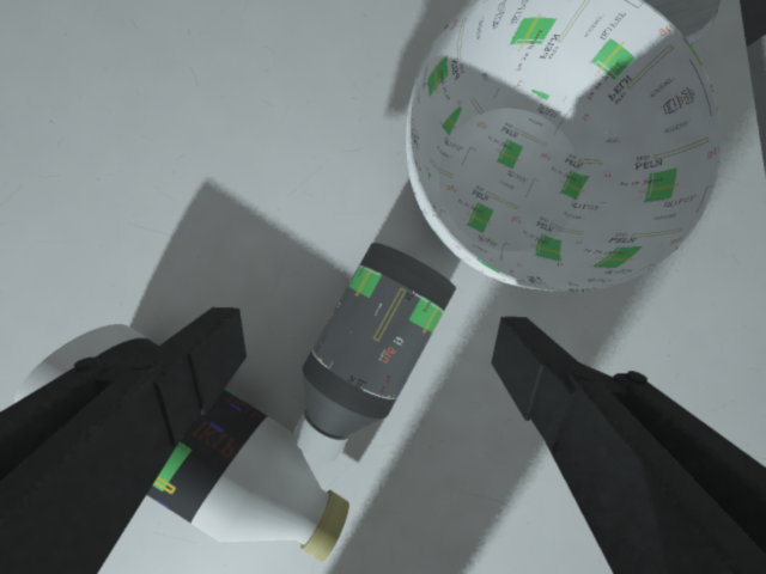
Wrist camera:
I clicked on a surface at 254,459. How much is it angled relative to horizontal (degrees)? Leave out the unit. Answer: 47
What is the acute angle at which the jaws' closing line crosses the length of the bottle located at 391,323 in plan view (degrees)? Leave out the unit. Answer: 63
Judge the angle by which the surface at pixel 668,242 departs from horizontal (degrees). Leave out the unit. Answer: 87
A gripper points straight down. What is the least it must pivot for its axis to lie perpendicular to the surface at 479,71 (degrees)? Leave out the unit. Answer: 58
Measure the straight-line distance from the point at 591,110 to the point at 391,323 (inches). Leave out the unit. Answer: 7.7
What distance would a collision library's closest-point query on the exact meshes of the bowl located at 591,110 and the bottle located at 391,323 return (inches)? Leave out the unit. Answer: 0.5
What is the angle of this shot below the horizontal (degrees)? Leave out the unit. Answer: 87
